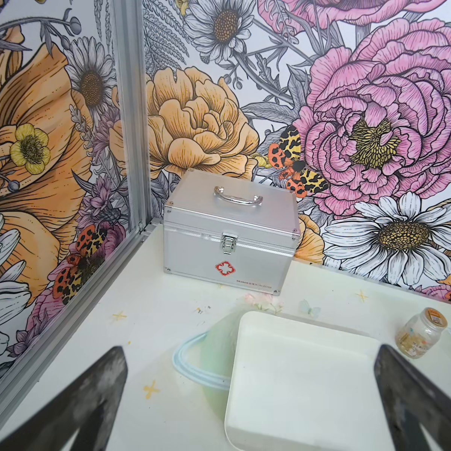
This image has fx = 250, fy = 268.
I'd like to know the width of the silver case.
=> I'd put it at 0.249 m.
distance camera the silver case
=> That's 0.459 m.
